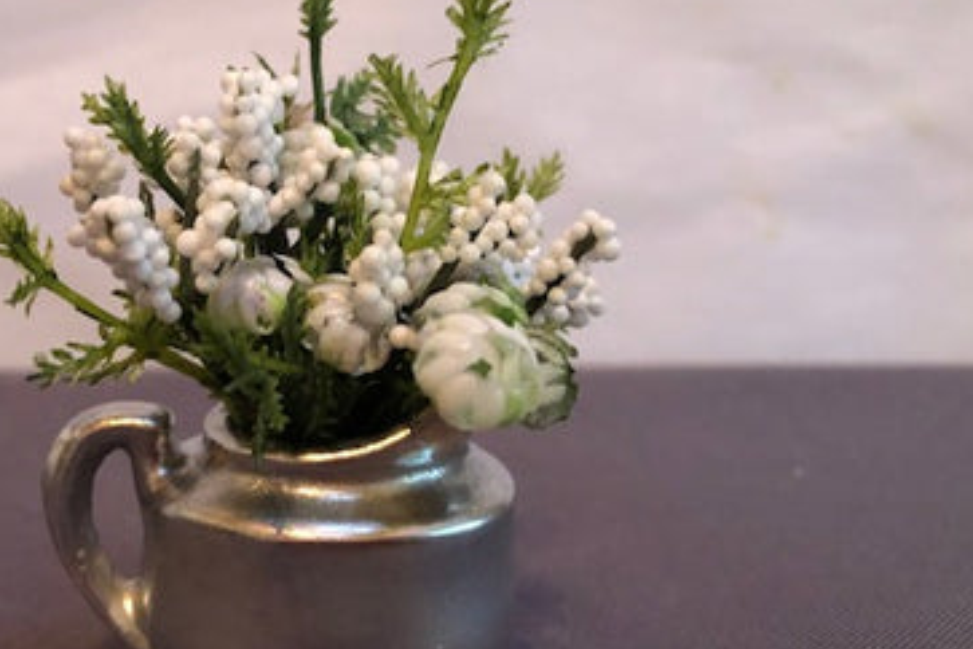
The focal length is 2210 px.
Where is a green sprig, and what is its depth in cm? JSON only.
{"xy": [470, 46], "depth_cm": 12.0}
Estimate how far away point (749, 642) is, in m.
0.144
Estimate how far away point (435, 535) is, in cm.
12.0
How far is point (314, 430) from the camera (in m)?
0.121
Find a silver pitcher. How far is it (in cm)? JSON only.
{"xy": [301, 585], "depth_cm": 11.8}
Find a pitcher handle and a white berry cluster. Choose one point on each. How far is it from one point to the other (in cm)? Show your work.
Pitcher handle: at (79, 505), depth ~ 13.0 cm
White berry cluster: at (253, 170), depth ~ 12.1 cm
Offset in the image plane ~ 2.2 cm
Depth offset = 13.0 - 12.1 = 0.9 cm
Distance = sqrt(offset in the image plane**2 + depth offset**2) = sqrt(2.2**2 + 0.9**2) = 2.4 cm
